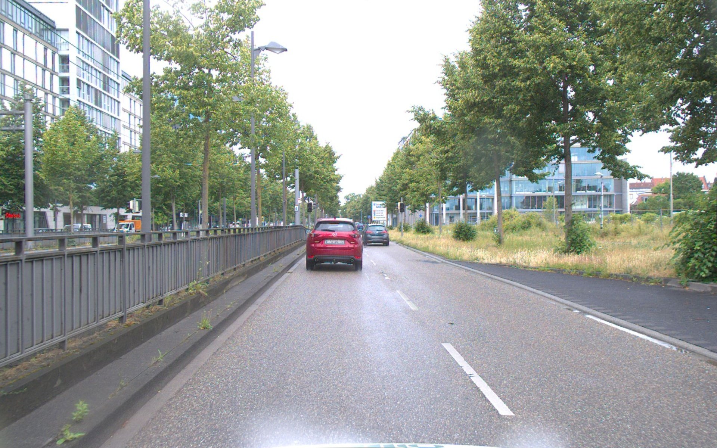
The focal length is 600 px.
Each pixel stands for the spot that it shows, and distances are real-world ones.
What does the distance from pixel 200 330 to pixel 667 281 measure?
10.7 metres

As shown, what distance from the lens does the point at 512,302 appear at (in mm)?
11917

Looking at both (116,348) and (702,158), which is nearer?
(116,348)

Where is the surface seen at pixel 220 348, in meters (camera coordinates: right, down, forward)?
(-1.77, 1.50, 7.39)

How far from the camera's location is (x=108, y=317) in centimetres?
606

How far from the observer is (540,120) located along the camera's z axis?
23538 mm

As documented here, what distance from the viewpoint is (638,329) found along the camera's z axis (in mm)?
8804

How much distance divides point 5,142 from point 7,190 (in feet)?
92.5

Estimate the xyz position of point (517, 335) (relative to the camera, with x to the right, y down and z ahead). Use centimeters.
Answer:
(213, 153, 837)

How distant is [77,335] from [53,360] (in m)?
0.49

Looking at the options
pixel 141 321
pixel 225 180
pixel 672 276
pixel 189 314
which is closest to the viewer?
pixel 141 321

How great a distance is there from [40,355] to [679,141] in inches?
608

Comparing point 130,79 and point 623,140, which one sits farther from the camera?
point 623,140

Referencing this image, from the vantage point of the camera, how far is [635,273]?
48.5 feet

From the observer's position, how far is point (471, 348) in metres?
7.44

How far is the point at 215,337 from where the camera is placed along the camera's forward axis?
7913mm

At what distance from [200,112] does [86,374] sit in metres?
7.29

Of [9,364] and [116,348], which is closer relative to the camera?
[9,364]

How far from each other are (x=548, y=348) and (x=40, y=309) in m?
5.63

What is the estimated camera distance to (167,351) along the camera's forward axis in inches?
254

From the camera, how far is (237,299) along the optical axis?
35.4 ft

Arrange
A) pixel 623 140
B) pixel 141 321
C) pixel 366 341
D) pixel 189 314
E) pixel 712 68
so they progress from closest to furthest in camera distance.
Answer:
pixel 141 321, pixel 366 341, pixel 189 314, pixel 712 68, pixel 623 140

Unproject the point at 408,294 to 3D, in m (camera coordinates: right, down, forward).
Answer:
(0.97, 1.55, 13.27)
